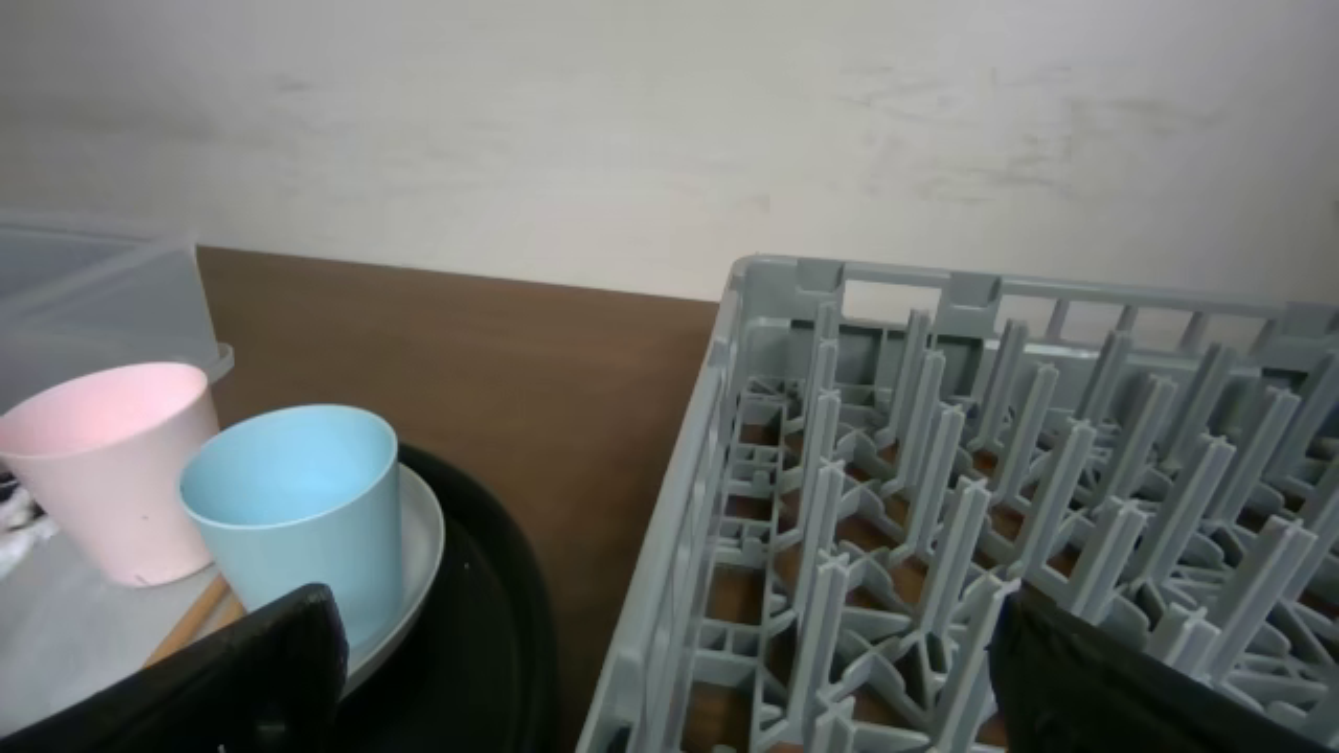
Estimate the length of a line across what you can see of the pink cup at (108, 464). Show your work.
Actual span ≈ 9.5 cm
Edge pixels: (108, 371), (108, 578)
Span in pixels = 578 − 371 = 207 px
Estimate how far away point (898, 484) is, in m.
0.374
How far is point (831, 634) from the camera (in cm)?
22.5
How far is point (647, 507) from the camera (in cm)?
38.1
